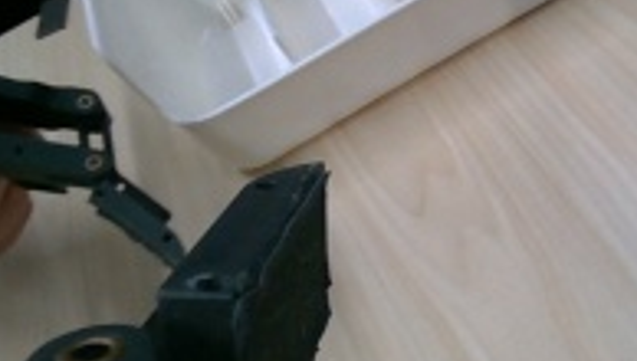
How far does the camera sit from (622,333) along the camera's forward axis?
23.3 centimetres

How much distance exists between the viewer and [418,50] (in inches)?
12.98

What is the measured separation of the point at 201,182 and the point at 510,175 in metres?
0.161

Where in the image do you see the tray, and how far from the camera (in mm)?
[333,47], 310 mm

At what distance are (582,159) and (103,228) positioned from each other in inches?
9.50

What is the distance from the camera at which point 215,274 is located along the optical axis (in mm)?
74

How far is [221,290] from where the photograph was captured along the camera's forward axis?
0.234 ft

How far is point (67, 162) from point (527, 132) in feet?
0.586

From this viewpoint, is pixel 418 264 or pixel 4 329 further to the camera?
pixel 4 329

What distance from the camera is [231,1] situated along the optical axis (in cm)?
43.1

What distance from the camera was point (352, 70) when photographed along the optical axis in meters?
0.325

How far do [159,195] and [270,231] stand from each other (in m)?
0.309

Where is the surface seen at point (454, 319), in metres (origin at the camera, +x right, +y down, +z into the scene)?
(0.052, 0.053, 0.266)

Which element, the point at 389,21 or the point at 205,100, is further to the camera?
the point at 205,100

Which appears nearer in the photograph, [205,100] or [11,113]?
[11,113]

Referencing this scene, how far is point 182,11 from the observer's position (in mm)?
422

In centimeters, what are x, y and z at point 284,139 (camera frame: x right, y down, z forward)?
(-1.5, -1.9, 34.3)

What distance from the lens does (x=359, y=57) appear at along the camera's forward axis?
320 millimetres
